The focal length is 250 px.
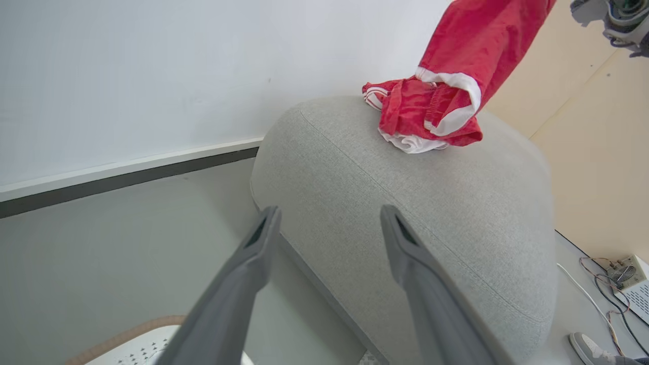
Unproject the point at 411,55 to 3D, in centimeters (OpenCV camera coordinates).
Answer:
(38.2, -60.7, 107.3)

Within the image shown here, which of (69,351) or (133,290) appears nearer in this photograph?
(69,351)

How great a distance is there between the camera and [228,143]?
2.297 ft

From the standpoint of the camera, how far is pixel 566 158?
1.233m

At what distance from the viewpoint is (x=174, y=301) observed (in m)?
0.443

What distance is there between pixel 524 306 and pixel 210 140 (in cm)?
71.4

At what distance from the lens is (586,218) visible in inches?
50.37

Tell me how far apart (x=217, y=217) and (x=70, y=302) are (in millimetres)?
297

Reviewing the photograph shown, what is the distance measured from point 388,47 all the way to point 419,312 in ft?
3.399

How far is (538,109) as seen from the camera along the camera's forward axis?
4.004 feet

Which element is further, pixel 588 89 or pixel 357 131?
pixel 588 89

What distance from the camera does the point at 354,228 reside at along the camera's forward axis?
382mm

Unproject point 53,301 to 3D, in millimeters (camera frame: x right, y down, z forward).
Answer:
(-436, 174, 370)

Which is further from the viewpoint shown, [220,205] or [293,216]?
[220,205]

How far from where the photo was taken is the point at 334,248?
413 mm

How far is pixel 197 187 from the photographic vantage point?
0.643m

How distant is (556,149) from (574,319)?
829 mm
